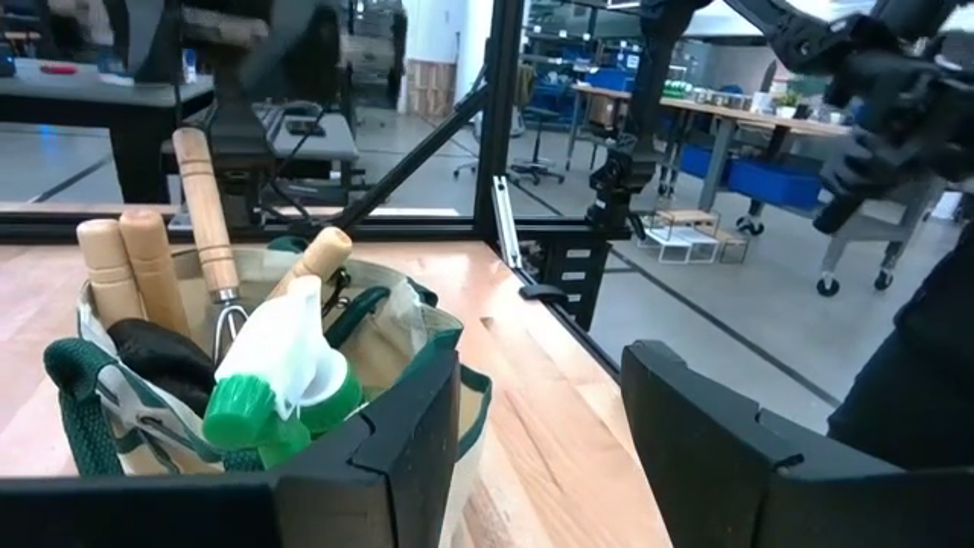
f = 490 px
Q: Distance from the jaw tips to the pale wooden tool handle located at (99, 235) along the approach axis? Use centimeters.
A: 11.9cm
Q: Which direction, left or right, aligns the end effector with the pale wooden tool handle located at (99, 235)?
A: left
